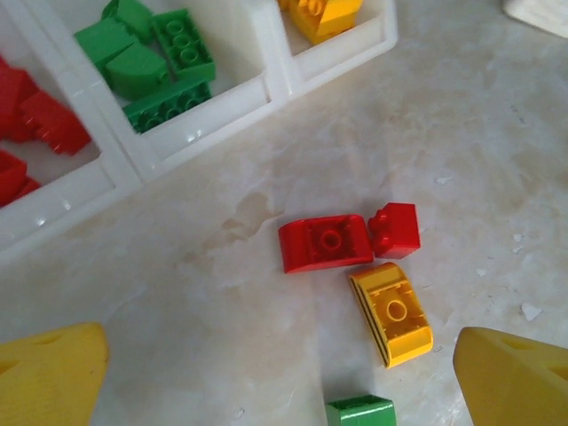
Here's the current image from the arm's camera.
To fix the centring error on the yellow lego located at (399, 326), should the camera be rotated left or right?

right

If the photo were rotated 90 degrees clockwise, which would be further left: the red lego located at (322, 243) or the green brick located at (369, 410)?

the green brick

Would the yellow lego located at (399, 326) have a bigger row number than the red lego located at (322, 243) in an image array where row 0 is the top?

yes

